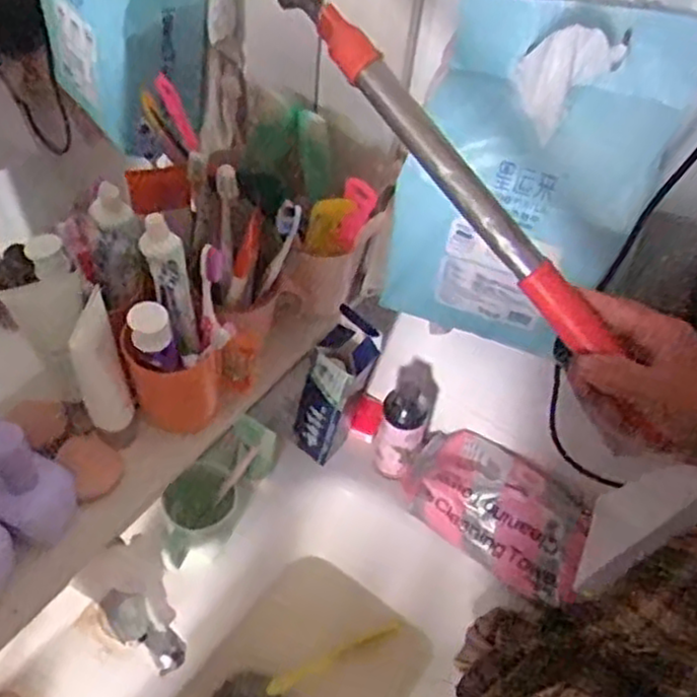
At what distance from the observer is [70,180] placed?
1.024 meters

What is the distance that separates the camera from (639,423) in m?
0.455

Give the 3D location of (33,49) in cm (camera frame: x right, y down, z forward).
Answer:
(-36.5, -34.8, 87.8)

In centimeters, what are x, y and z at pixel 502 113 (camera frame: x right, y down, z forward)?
(11.5, -17.6, 57.0)

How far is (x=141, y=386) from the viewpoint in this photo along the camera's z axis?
67.6cm

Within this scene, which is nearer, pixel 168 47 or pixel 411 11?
pixel 411 11

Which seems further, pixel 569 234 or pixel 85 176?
pixel 85 176

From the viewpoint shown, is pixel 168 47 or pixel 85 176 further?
pixel 85 176

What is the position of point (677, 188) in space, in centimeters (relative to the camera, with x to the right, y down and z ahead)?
(23.7, -11.6, 55.4)

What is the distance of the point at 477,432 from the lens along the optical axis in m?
0.967

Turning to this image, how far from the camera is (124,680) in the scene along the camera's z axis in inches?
33.34

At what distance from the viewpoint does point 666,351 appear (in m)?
0.449

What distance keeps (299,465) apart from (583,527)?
35.7cm

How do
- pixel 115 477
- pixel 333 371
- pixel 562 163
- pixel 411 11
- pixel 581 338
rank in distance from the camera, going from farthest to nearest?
pixel 333 371 → pixel 115 477 → pixel 411 11 → pixel 562 163 → pixel 581 338

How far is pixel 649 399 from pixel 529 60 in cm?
24.4

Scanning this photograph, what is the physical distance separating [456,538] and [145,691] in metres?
0.393

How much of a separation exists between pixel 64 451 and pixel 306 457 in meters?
0.384

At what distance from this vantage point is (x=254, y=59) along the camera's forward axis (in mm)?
773

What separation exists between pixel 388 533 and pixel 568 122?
0.607 metres

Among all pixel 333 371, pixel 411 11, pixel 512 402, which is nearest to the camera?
pixel 411 11

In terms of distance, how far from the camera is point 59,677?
2.665ft

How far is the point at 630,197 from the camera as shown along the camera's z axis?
1.835ft

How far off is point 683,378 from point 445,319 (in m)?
0.247
